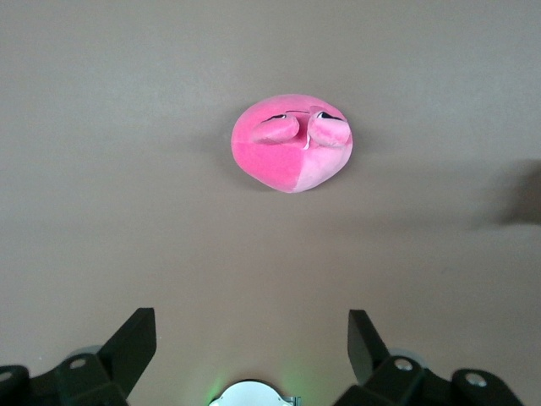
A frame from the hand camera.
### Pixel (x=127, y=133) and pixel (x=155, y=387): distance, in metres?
0.552m

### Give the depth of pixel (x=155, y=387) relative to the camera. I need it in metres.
0.723m

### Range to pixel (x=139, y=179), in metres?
0.617m

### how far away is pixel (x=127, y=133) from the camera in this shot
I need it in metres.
0.599m

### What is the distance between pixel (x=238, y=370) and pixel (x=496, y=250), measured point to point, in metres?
0.577m

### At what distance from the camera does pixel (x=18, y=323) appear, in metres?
0.699m

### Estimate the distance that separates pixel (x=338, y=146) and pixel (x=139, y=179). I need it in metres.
0.384m

